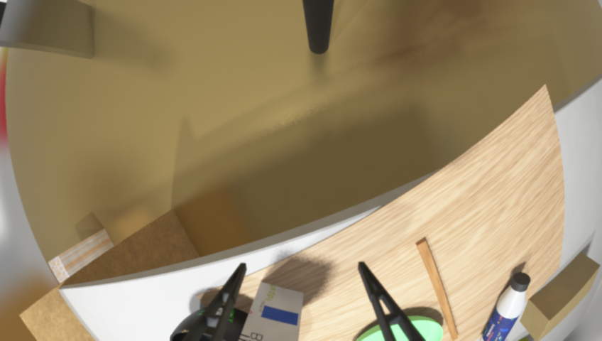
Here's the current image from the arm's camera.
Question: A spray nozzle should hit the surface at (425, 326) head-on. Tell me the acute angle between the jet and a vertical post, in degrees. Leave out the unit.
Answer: 0

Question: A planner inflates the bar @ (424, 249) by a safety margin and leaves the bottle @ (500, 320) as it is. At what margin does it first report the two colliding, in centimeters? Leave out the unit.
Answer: 5.3

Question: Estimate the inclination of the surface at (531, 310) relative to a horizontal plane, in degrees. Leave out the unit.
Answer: 90

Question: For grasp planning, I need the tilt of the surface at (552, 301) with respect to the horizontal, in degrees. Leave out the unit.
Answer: 90

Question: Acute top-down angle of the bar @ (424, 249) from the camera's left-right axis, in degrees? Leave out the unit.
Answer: 58

